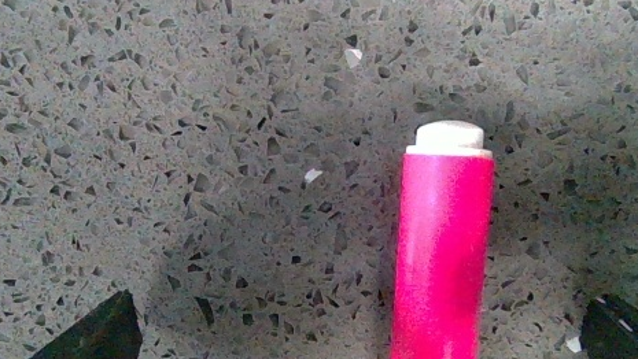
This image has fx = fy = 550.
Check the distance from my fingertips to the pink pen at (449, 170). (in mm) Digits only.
32

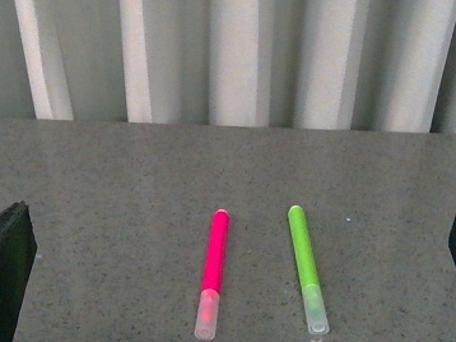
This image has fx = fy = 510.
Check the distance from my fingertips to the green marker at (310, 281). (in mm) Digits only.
343

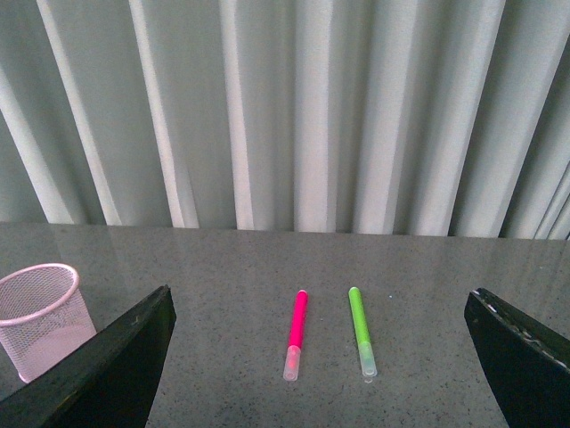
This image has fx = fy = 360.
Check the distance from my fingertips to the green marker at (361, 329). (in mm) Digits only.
356

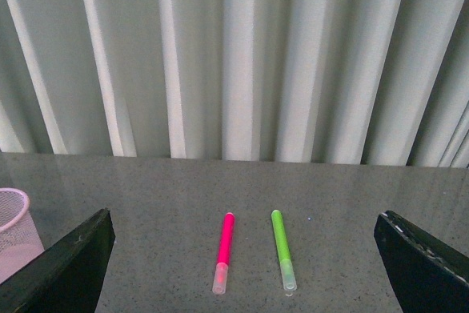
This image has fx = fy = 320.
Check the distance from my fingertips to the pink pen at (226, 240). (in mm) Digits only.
355

